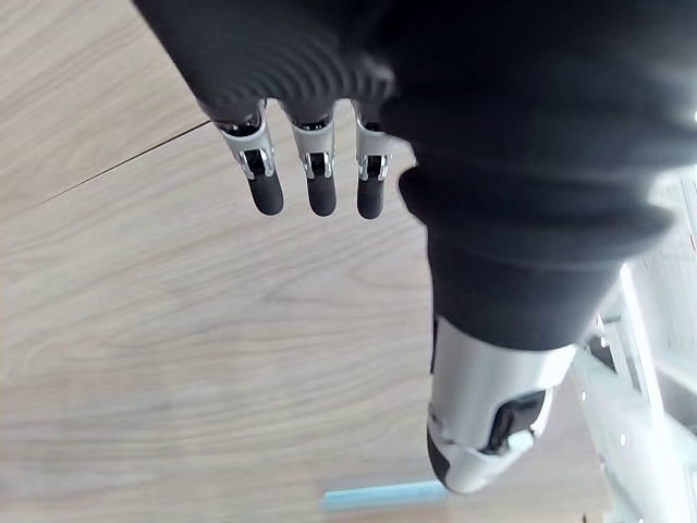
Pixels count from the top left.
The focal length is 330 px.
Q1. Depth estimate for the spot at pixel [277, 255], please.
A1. 0.367 meters

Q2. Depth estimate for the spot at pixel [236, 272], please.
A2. 0.378 meters

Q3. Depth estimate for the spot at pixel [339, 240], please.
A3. 0.350 meters

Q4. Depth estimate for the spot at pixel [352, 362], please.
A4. 0.358 meters

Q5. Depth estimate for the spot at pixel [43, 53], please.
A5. 0.415 meters

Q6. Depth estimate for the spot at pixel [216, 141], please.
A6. 0.371 meters

